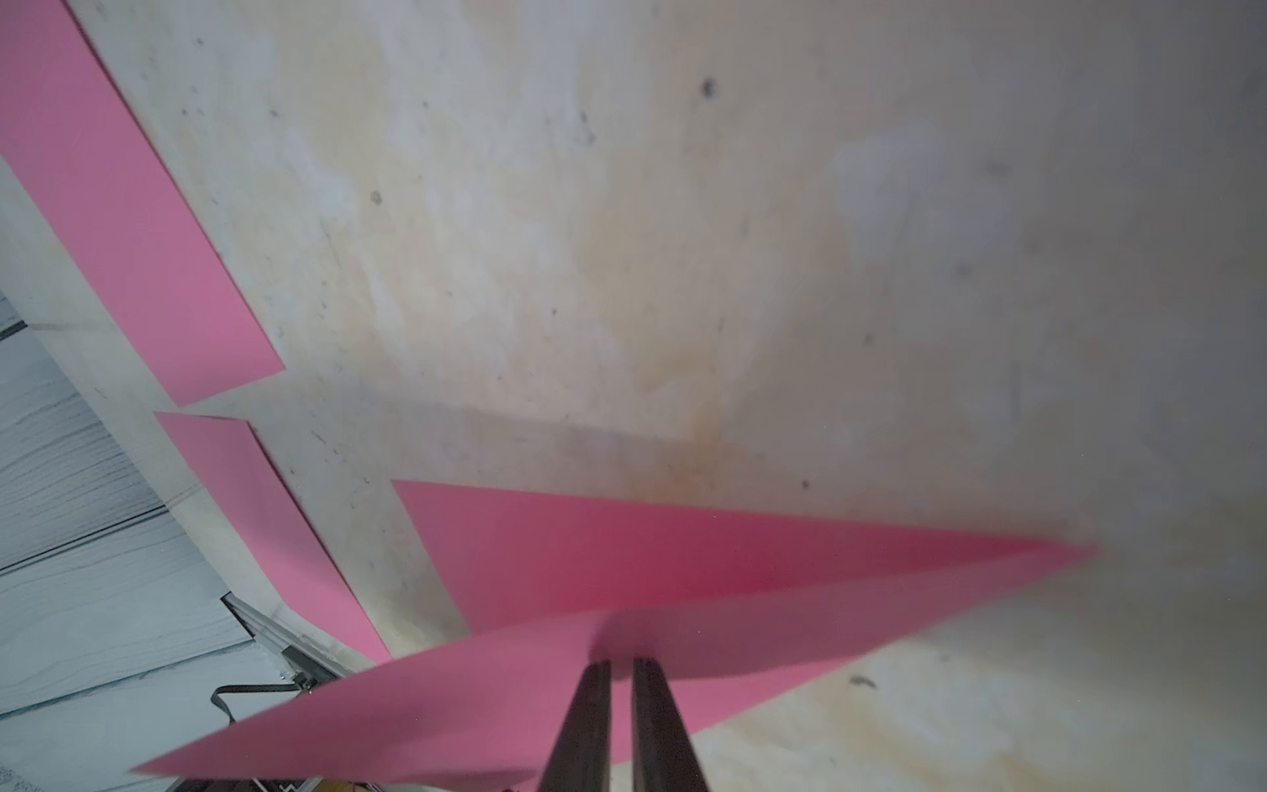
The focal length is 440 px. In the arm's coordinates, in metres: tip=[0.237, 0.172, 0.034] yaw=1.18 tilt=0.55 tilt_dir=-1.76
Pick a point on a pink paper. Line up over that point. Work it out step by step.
Pink paper: at (218, 443)
Where the gripper would land: (674, 589)
Gap right in the picture ≈ -0.301 m
Gap up in the picture ≈ -0.065 m (measured parallel to the ground, though from here the point appears above the landing spot)
Picture right, in the arm's axes = (cos(yaw), sin(yaw)) = (cos(1.18), sin(1.18)) = (0.381, 0.925)
Picture up, in the arm's axes = (-sin(yaw), cos(yaw)) = (-0.925, 0.381)
Move = gap right × picture right + gap up × picture up = -0.301 × (0.381, 0.925) + (-0.065) × (-0.925, 0.381) = (-0.055, -0.303) m
Target = tip + move = (0.237, 0.172) + (-0.055, -0.303) = (0.182, -0.131) m
Length of the move = √((-0.055)² + (-0.303)²) = 0.308 m
Already lined up (within 0.02 m)? 0.308 ≥ 0.02, so no
